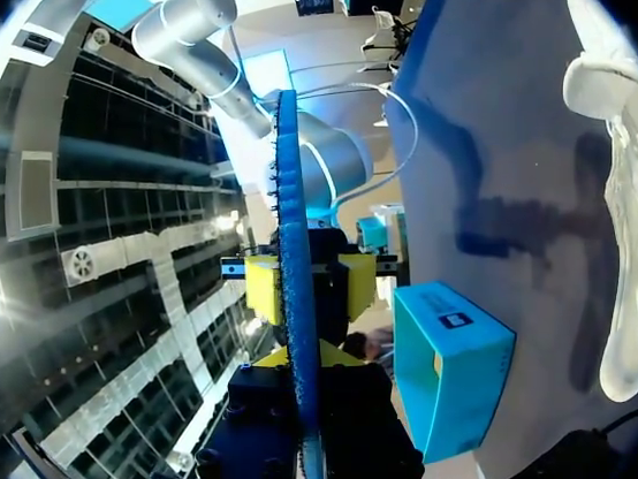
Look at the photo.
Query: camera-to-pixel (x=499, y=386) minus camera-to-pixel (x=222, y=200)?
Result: about -5.59 metres
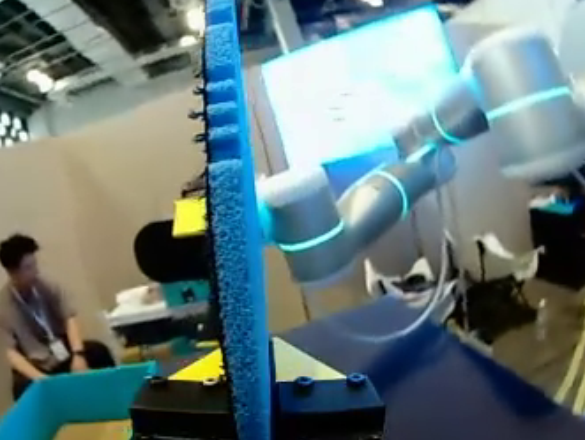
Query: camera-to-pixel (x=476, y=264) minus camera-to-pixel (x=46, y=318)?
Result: about 0.34 metres
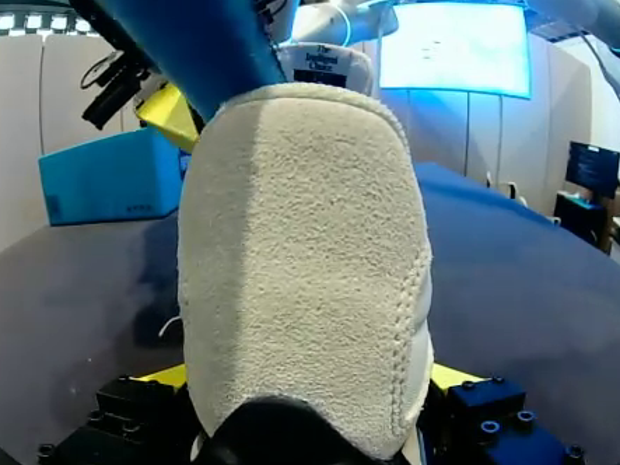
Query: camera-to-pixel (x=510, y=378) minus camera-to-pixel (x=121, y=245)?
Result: about -0.20 metres
